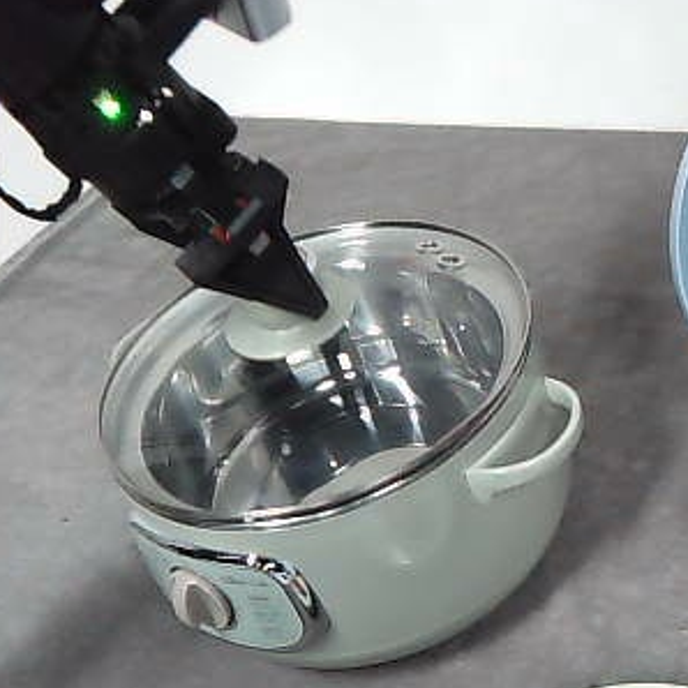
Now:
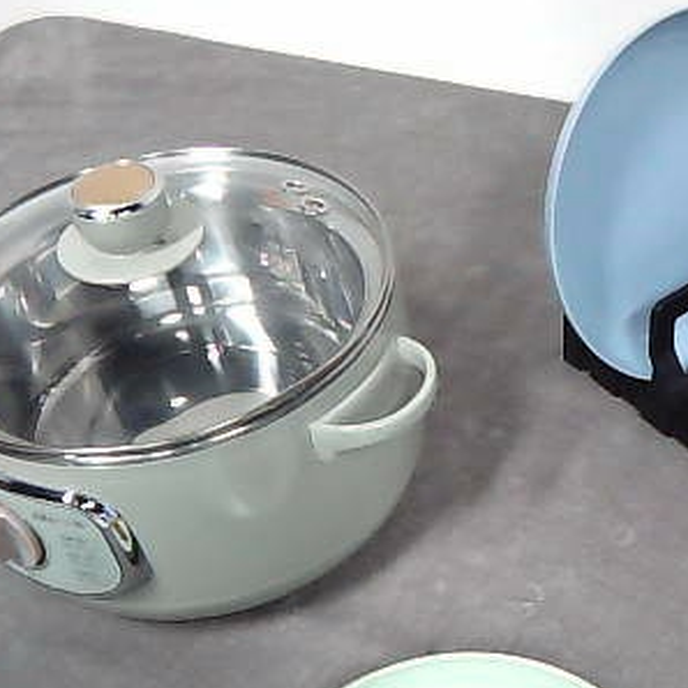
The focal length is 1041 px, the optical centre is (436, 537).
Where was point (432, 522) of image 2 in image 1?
[585, 558]
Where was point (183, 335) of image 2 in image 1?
[337, 400]
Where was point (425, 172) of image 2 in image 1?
[549, 218]
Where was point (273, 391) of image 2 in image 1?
[425, 444]
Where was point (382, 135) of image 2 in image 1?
[504, 188]
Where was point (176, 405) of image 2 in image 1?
[336, 465]
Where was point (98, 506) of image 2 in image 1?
[278, 566]
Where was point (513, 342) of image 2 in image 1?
[650, 373]
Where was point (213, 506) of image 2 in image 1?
[375, 560]
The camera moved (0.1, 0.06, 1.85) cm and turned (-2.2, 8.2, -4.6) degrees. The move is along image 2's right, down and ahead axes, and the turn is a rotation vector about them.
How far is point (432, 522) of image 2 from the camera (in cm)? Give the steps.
Same point in image 1: (585, 558)
Lens distortion: small
Without the rotation = (585, 558) rotated by (2.2, -8.2, 4.6) degrees = (435, 524)
Shift in x = 435 − 432 = 3 px, too small to triangulate
Depth ≈ 58.7 cm
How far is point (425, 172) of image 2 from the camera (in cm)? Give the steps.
Same point in image 1: (549, 218)
Lens distortion: small
Without the rotation = (549, 218) rotated by (2.2, -8.2, 4.6) degrees = (427, 180)
Shift in y = 180 − 172 = 8 px, too small to triangulate
Depth ≈ 82.0 cm
